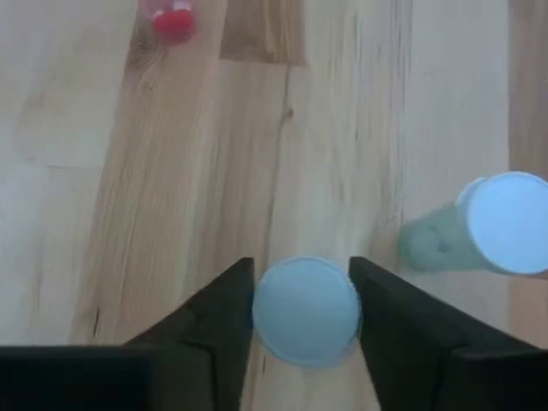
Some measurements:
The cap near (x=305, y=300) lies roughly 20 mm from the fingertips.
